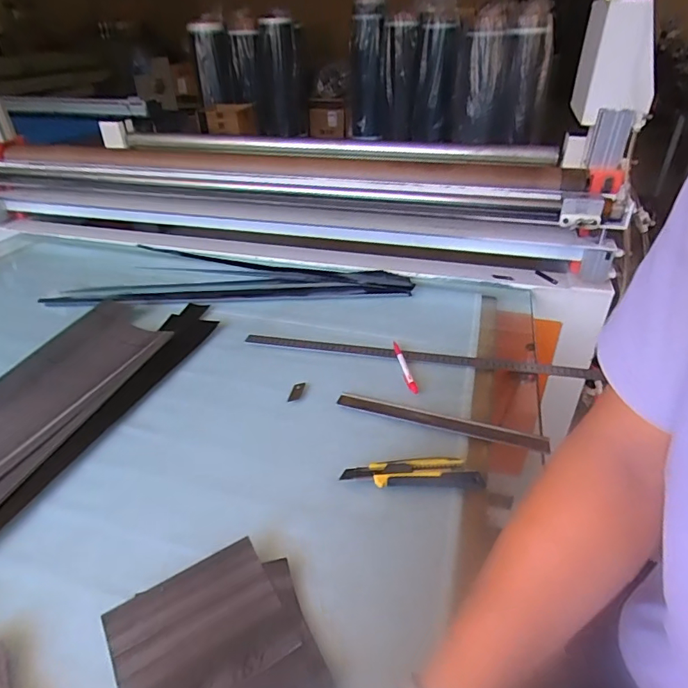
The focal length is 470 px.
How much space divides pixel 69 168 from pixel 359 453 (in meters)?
1.202

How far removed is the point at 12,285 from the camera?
54.31 inches

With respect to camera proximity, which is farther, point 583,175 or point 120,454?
point 583,175

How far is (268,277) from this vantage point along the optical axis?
3.565ft

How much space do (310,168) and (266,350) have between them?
0.513 m

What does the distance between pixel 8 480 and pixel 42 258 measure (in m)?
1.032

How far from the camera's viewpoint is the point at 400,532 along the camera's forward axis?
0.518 m

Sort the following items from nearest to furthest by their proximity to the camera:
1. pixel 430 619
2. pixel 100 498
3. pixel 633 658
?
pixel 633 658 < pixel 430 619 < pixel 100 498

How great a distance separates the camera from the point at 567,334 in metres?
1.023

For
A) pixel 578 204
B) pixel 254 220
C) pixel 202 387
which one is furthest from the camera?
pixel 254 220

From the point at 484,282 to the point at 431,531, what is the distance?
2.181 feet

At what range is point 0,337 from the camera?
0.915m

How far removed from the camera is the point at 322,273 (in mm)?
1112

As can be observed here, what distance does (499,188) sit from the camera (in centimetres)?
99.6

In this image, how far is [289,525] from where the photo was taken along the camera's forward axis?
1.755ft

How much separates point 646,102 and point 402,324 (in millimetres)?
706

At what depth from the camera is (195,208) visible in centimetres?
119.0

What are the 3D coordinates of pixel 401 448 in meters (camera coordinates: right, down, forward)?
(0.076, 0.137, 0.627)

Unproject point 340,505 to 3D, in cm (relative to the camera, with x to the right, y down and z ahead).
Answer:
(-0.4, 18.8, 55.1)

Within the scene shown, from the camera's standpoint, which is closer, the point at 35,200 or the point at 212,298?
the point at 212,298

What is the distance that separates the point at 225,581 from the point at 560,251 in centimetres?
90.5

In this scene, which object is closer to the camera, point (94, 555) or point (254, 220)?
point (94, 555)

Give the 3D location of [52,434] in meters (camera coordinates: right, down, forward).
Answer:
(-0.402, 0.125, 0.656)
